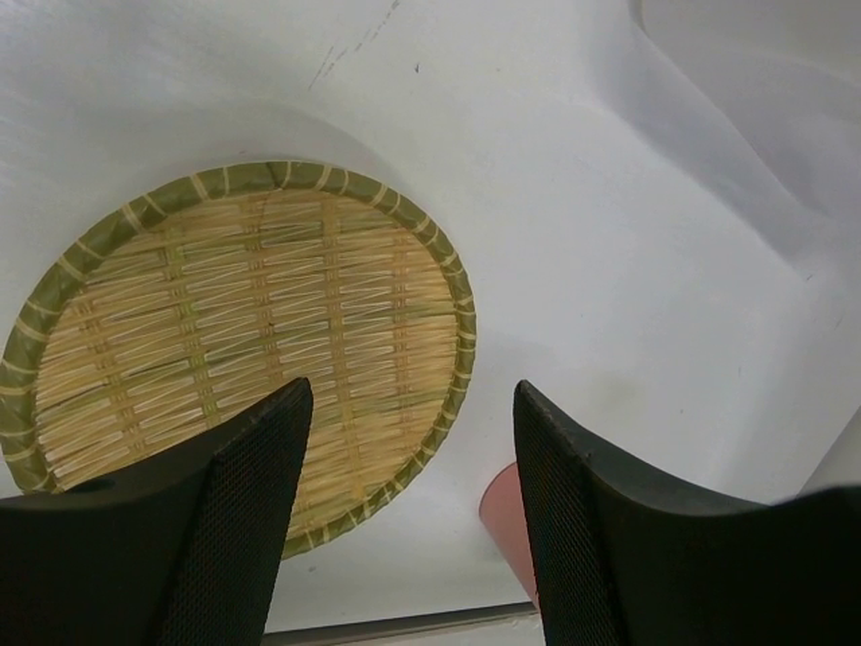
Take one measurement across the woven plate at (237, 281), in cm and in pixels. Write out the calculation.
Physical span ≈ 17.1 cm
Opposite edges: (34, 292), (462, 400)
Apparent span = sqrt((462 - 34)^2 + (400 - 292)^2) = 441 px
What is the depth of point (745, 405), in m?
0.489
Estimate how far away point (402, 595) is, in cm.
34.1
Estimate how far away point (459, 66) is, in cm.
20.7
